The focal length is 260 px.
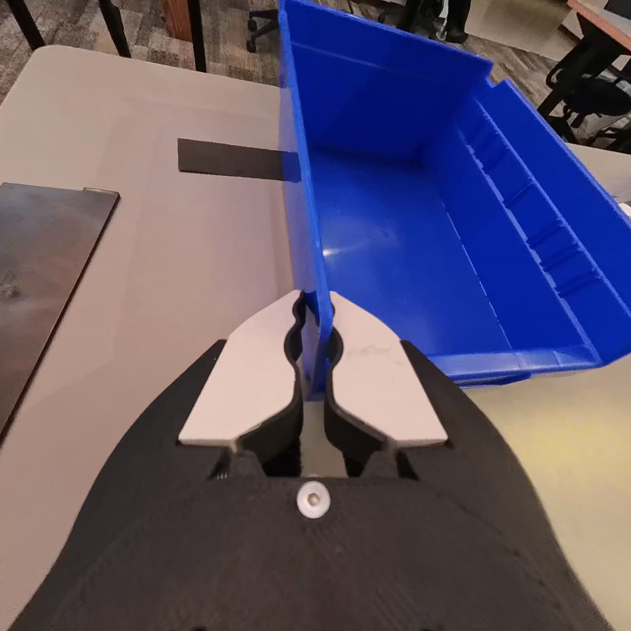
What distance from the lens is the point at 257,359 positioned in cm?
8.6

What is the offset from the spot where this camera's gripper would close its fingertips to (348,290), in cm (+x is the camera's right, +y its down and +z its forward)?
(2.8, -1.1, 7.9)

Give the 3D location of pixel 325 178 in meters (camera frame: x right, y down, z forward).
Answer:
(0.010, -0.143, 0.276)

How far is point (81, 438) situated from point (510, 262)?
0.327 m

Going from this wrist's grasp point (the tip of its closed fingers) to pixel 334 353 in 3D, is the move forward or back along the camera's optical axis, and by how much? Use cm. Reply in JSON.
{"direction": "back", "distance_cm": 4.1}

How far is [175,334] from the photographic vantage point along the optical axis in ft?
0.570

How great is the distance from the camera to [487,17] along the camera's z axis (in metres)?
3.463

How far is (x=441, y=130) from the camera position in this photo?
0.298 meters

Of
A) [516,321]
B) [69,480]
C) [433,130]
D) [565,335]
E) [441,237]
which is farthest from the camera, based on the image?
[433,130]

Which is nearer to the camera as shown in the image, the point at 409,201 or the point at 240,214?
the point at 240,214

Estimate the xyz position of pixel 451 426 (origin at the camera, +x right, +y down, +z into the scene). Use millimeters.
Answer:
(34, 28, 66)

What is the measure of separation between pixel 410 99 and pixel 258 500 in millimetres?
351

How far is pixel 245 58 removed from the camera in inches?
74.72

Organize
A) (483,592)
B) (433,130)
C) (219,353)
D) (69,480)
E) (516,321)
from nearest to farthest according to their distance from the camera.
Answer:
(483,592) → (219,353) → (69,480) → (516,321) → (433,130)

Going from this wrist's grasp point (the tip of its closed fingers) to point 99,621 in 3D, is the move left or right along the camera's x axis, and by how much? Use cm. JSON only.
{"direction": "left", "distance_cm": 3.0}

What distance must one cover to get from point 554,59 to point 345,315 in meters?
6.404

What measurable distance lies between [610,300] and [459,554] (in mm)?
220

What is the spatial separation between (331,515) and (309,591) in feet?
0.033

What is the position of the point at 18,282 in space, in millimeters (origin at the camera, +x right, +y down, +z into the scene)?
(-185, -20, 165)

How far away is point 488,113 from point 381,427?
32.2 cm

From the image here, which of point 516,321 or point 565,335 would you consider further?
point 516,321

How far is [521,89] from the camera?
9.780 feet

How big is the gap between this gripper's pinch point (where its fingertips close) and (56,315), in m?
0.159

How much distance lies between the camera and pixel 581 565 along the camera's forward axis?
0.165 m

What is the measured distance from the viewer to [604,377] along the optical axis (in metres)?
0.243

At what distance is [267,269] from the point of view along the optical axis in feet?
0.699

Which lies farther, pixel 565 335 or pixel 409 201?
pixel 409 201
